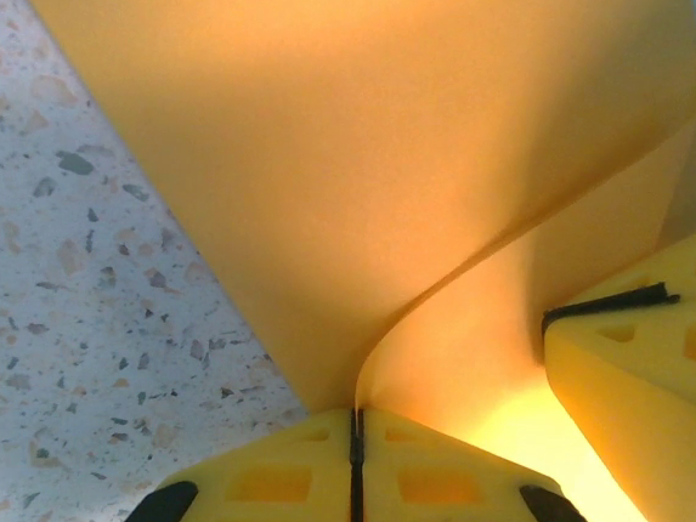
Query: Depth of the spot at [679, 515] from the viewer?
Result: 6.3 centimeters
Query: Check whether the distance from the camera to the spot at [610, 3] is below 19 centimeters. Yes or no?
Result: Yes
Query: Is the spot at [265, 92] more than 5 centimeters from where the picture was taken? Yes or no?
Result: Yes
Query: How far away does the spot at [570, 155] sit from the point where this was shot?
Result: 8.7 centimeters
